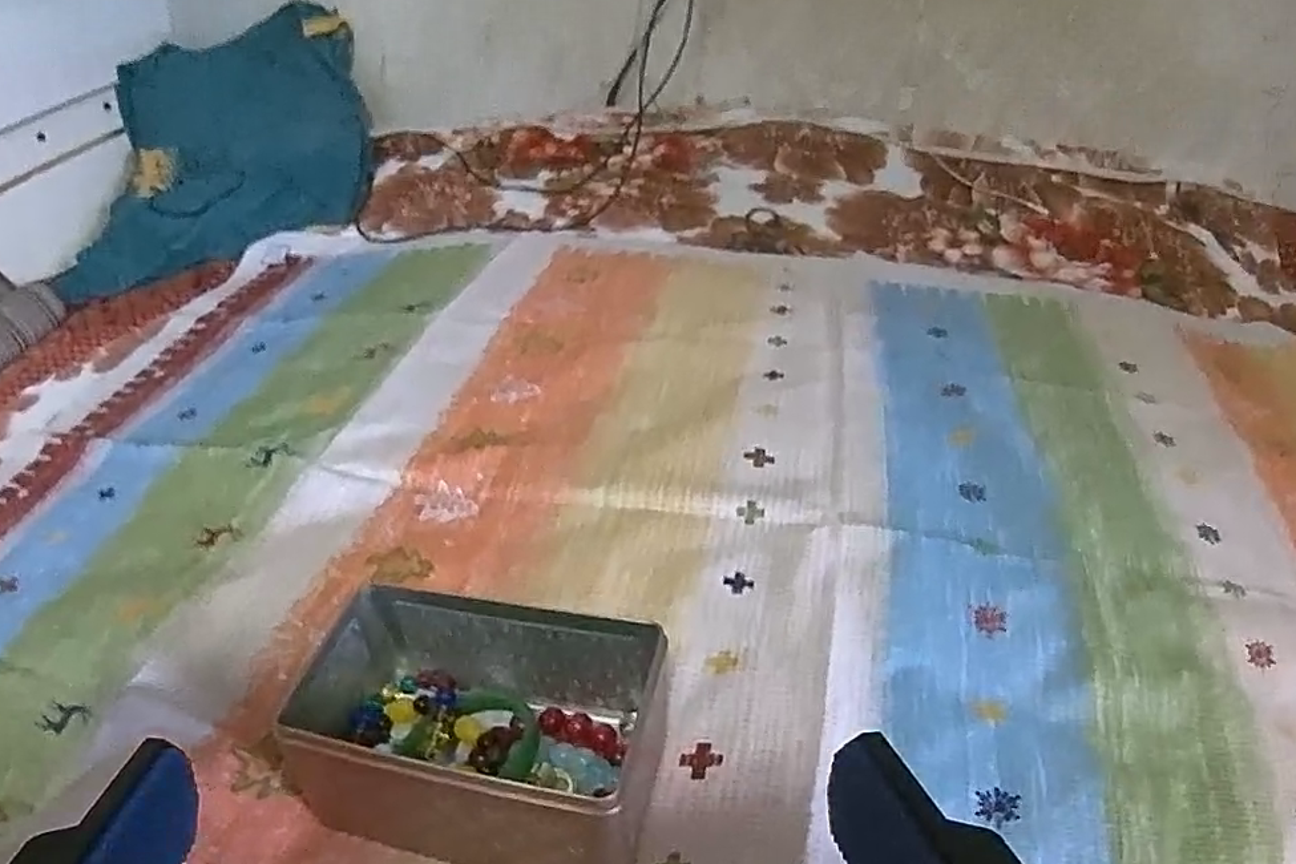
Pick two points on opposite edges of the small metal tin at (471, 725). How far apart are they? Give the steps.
Real span ≈ 11.3 cm
Edges: (443, 859), (497, 603)
Span in the image = √((497 − 443)² + (859 − 603)²) = 262 px
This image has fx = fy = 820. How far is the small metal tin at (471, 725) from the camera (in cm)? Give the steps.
Distance = focal length × real span / span in the image = 820 × 11.3 / 262 = 35.4 cm
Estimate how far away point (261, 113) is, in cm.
106.0
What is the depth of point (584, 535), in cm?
47.8
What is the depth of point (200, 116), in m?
1.068
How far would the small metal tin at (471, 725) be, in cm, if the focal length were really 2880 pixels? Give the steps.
Distance = focal length × real span / span in the image = 2880 × 11.3 / 262 = 124.2 cm
